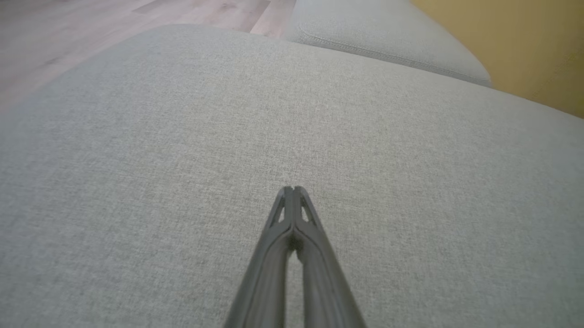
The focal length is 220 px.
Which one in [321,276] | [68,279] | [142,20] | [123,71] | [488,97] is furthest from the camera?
[142,20]

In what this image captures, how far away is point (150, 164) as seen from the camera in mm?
154

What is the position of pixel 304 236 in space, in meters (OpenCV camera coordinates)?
(0.004, 0.021, 0.075)

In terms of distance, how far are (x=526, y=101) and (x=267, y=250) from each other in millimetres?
515

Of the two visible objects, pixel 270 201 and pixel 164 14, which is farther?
pixel 164 14

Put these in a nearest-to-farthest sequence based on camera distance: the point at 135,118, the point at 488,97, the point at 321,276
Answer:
the point at 321,276, the point at 135,118, the point at 488,97

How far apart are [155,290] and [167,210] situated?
0.05 metres

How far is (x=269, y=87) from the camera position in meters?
0.23

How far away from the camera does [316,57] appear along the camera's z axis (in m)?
0.31

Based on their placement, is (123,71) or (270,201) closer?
(270,201)

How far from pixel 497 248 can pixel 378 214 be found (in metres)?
0.09

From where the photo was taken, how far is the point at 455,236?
0.507 feet

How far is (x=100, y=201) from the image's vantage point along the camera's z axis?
13.4 centimetres

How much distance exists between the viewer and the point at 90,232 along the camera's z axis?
0.12 metres

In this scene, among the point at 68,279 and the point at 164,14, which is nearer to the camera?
the point at 68,279

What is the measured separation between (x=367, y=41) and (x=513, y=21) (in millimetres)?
445

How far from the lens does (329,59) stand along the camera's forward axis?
0.31 meters

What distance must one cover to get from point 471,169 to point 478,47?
76.0 centimetres

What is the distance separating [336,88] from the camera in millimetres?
252

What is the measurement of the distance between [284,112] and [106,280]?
17.3 centimetres

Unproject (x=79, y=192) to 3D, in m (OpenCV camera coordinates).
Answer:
(-0.135, 0.012, 0.136)

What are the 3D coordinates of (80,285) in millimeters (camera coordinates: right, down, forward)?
(-108, 58, 109)

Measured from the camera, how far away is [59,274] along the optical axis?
0.11 metres
